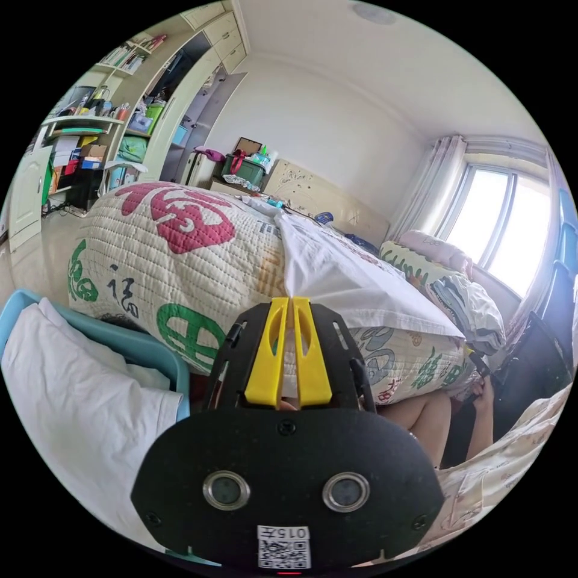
Please compute the straight-line distance between the spot at [317, 148] and the spot at [231, 180]. Measure in m. Digits only.
2.60
the spot at [231, 180] or the spot at [413, 253] nearer to camera
spot at [413, 253]
Which one is closer up, the spot at [359, 161] or the spot at [170, 220]?
spot at [170, 220]
ok so the spot at [317, 148] and the spot at [217, 215], which one is further away from the camera in this shot
spot at [317, 148]
